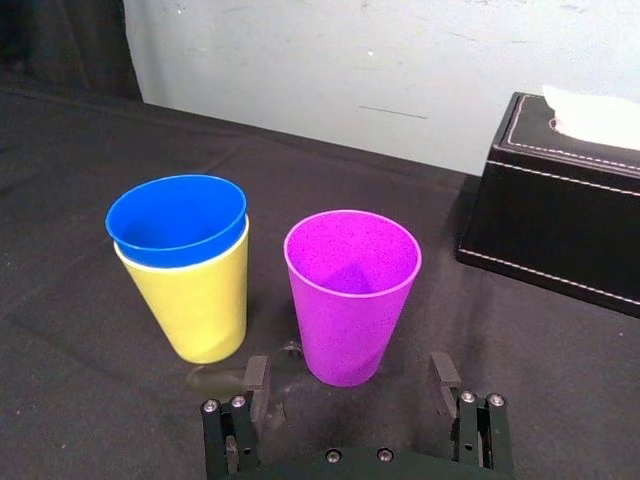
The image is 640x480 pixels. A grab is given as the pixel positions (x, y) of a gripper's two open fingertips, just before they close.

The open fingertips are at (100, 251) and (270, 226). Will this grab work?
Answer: Yes

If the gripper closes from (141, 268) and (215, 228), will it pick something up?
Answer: No

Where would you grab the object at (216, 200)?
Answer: [[100, 277], [269, 237]]

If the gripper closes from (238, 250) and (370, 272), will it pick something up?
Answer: No

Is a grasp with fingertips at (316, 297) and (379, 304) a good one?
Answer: No

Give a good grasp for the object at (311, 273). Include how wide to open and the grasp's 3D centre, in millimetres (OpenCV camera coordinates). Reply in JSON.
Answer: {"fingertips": [[277, 264], [433, 299]], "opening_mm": 84, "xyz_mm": [15, 18, 207]}

